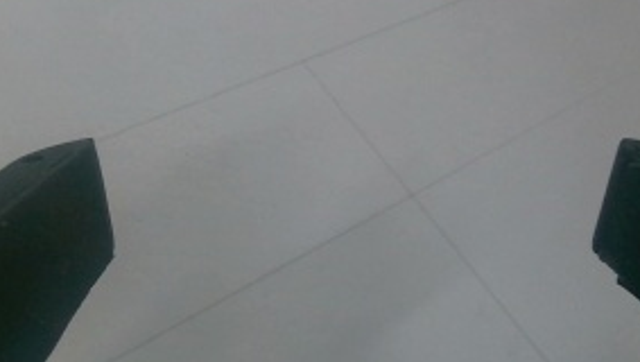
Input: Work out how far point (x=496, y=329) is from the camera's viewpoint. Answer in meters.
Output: About 0.186 m from the camera.
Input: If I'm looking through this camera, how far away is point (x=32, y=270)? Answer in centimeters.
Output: Depth: 6.8 cm.
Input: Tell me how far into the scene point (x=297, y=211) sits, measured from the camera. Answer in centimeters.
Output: 20.6 cm from the camera.
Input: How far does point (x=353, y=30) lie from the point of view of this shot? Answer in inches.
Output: 10.7 in.
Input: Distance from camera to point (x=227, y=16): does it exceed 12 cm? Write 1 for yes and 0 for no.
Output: 1
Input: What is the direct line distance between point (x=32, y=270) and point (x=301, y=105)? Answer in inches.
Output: Around 7.1 in.
